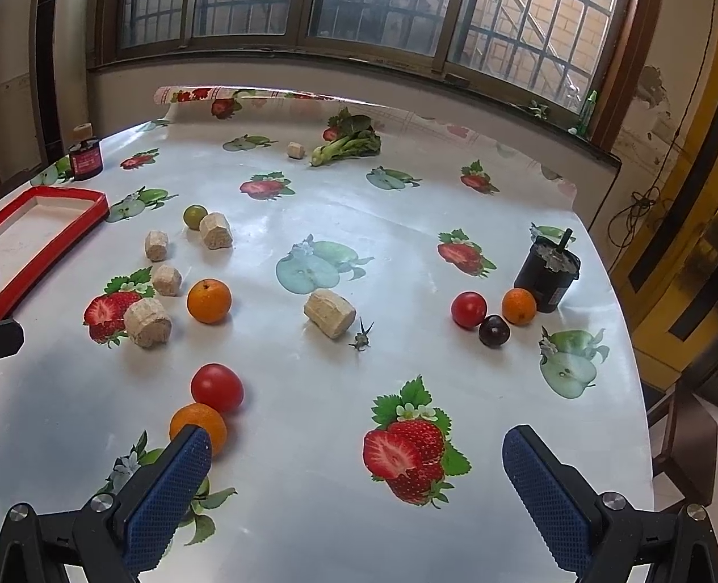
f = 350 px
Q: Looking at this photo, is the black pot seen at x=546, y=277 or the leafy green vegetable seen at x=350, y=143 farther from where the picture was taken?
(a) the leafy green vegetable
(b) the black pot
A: a
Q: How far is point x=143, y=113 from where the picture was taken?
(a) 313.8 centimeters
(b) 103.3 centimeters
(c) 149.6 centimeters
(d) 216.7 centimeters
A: c
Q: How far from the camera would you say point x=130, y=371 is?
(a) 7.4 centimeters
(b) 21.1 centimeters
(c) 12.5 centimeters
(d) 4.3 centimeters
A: b
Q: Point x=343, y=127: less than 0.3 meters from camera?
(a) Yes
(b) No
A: b
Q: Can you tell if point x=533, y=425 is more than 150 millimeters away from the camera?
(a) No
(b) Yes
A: b
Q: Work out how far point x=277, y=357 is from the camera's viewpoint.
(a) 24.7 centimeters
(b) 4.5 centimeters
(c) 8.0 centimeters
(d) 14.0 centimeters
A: a
